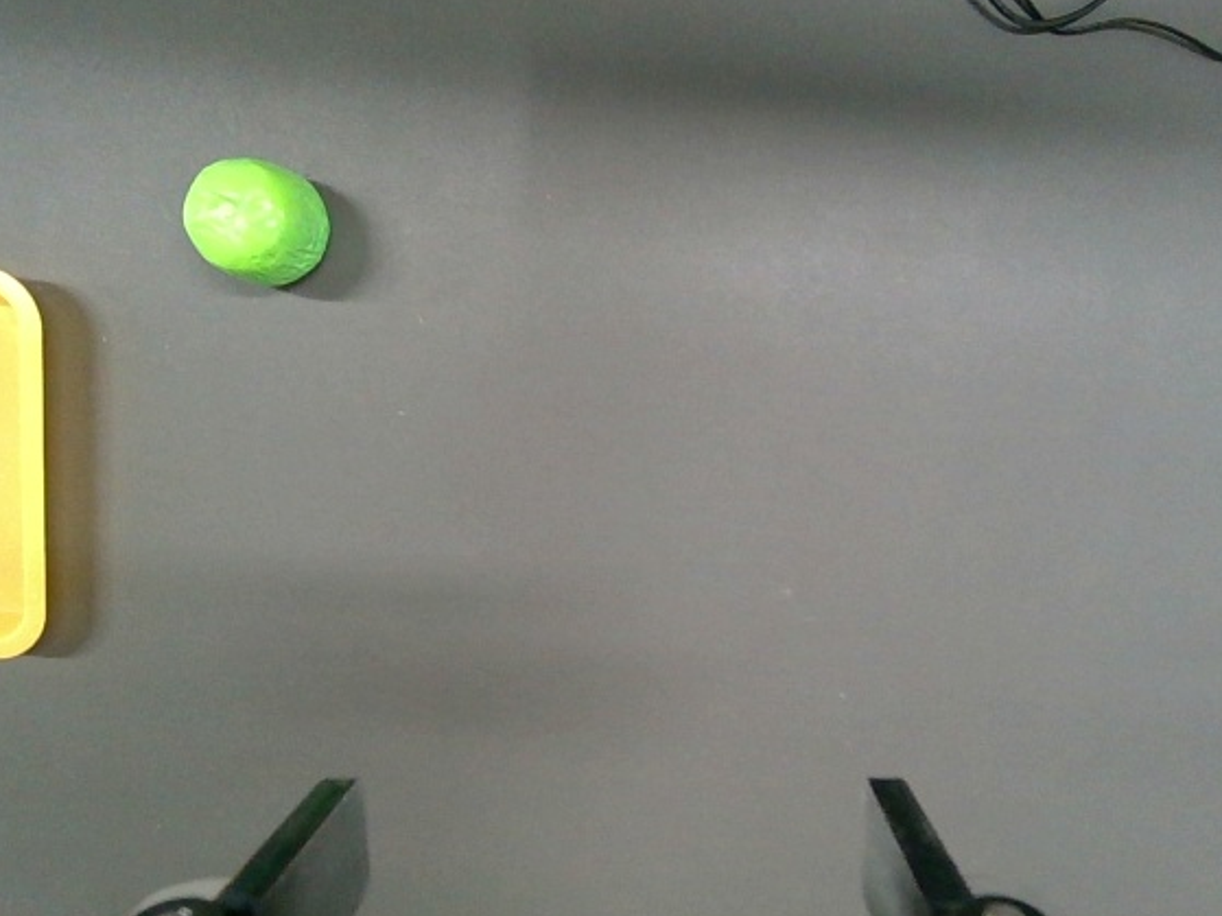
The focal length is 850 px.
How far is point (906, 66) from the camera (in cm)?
52.8
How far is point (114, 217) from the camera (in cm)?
55.2
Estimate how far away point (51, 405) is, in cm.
57.5
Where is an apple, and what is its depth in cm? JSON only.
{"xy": [259, 224], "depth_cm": 48.9}
